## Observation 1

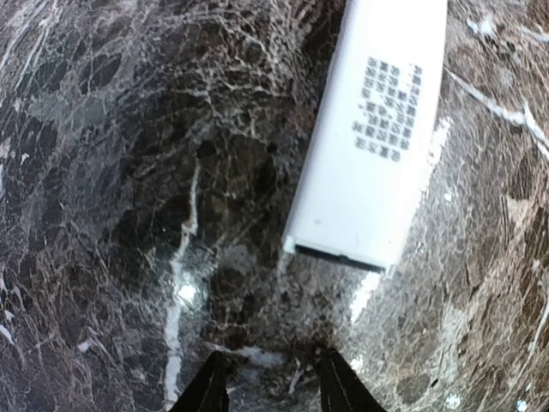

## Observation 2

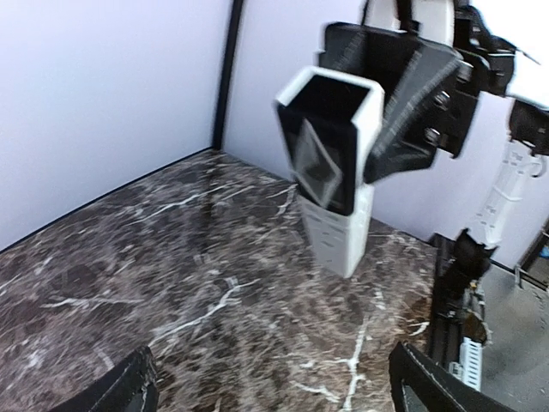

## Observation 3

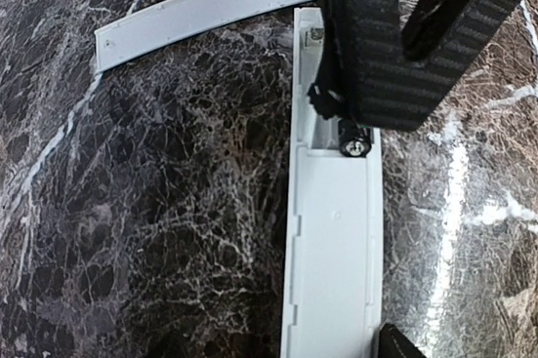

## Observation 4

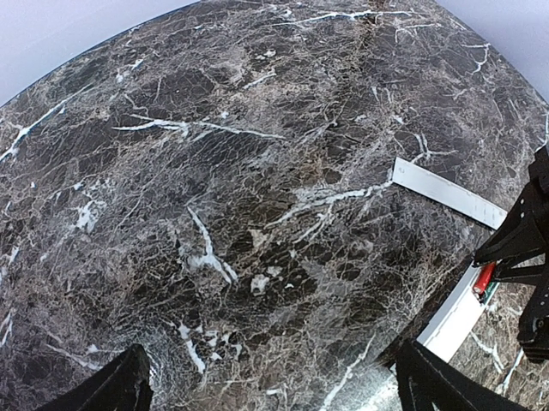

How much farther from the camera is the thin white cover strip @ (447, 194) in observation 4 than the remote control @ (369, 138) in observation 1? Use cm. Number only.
18.8
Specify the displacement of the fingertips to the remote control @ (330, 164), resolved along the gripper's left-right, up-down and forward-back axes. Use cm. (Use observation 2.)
2.0 to the right; 5.8 up; 4.0 forward
